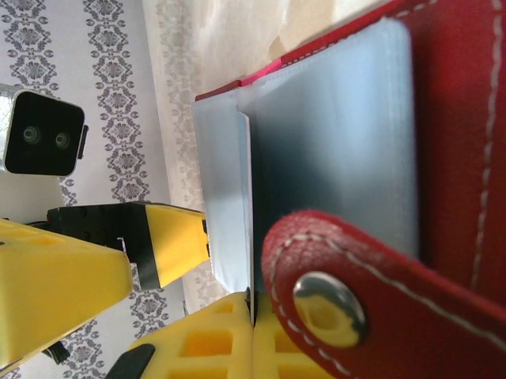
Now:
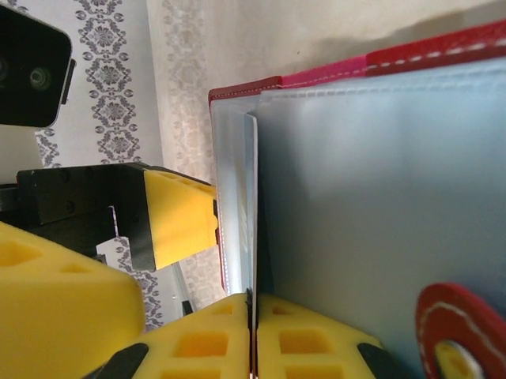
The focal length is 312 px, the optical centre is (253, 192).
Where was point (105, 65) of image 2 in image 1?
[123, 153]
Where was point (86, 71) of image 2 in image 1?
[107, 159]
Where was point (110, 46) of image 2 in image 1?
[127, 138]
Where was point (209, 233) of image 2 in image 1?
[202, 249]
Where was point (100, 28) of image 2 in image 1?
[119, 124]
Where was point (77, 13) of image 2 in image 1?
[101, 115]
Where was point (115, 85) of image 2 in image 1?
[132, 168]
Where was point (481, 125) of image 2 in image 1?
[293, 79]
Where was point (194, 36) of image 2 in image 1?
[187, 108]
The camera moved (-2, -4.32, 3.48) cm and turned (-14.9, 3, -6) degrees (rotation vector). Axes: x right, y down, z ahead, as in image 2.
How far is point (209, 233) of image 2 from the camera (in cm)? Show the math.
In image 1: (202, 249)
Lens distortion: small
With the camera's turn undone = (202, 249) rotated by (14.9, -3, 6) degrees = (184, 161)
Parallax in y = 161 - 233 = -72 px
Pixels from centre = 161 - 192 = -31 px
Depth = (focal length · move down - pixels from centre · move ahead) / parallax = (312 · (-4.32) - (-31) · 3.48) / (-72) = (-1347.84 - (-107.88)) / (-72) = -1239.96 / (-72) = 17.2 cm
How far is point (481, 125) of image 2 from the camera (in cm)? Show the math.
In image 1: (293, 79)
Lens distortion: small
With the camera's turn undone = (293, 79) rotated by (14.9, -3, 6) degrees = (299, -19)
Parallax in x = 299 - 481 = -182 px
Pixels from centre = 299 - 253 = 46 px
Depth = (focal length · move right - pixels from centre · move ahead) / parallax = (312 · (-2) - 46 · 3.48) / (-182) = (-624 - 160.08) / (-182) = -784.08 / (-182) = 4.3 cm
